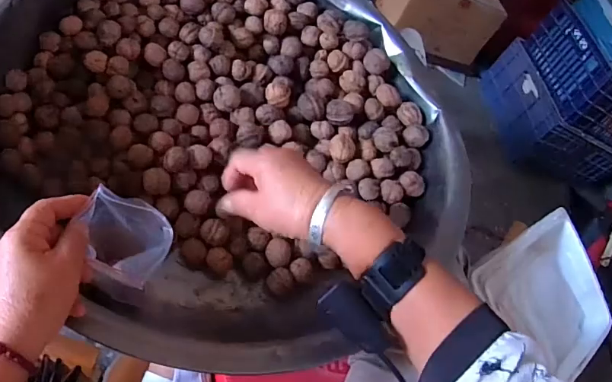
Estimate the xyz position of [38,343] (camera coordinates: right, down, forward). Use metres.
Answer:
(-0.176, 0.099, 0.262)

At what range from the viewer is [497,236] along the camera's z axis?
125.1 cm

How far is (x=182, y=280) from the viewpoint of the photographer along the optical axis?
55.3 cm

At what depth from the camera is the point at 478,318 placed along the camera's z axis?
35.1cm

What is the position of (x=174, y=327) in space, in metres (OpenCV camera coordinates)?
(-0.154, 0.162, 0.521)

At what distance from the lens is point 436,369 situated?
0.363 m

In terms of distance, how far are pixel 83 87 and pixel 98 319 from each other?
365mm

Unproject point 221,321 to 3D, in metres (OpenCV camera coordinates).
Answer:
(-0.101, 0.159, 0.548)

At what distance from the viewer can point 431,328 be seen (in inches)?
14.50

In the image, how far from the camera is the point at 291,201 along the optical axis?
39.3cm

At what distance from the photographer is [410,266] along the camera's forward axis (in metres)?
0.363

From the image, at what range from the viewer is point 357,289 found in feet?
1.228

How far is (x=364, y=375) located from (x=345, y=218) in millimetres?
243

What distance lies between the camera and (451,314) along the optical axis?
1.178 feet
